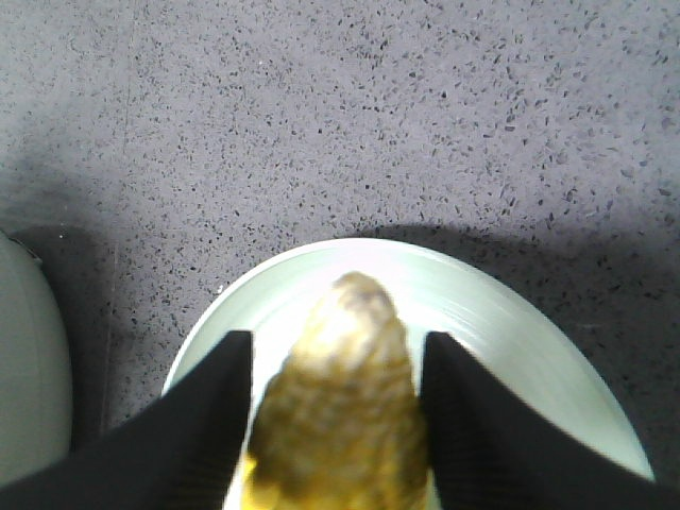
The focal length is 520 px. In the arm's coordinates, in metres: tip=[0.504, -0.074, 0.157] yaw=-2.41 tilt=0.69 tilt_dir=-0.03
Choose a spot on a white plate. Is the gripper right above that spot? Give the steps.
White plate: pixel (440, 292)
Going straight down, the gripper lands at: (340, 370)
Gap right in the image ~ -0.002 m
Gap up in the image ~ 0.018 m
Image right, in the arm's axes = (cos(yaw), sin(yaw)) = (cos(-2.41), sin(-2.41)) = (-0.744, -0.668)
Image up, in the arm's axes = (-sin(yaw), cos(yaw)) = (0.668, -0.744)
Move = gap right * image right + gap up * image up = -0.002 * (-0.744, -0.668) + 0.018 * (0.668, -0.744) = (0.014, -0.012) m
Target = tip + move = (0.504, -0.074) + (0.014, -0.012) = (0.518, -0.086) m
Distance to move = sqrt(0.014**2 + (-0.012)**2) = 0.018 m
Lined up (within 0.02 m)? 0.018 < 0.02, so yes
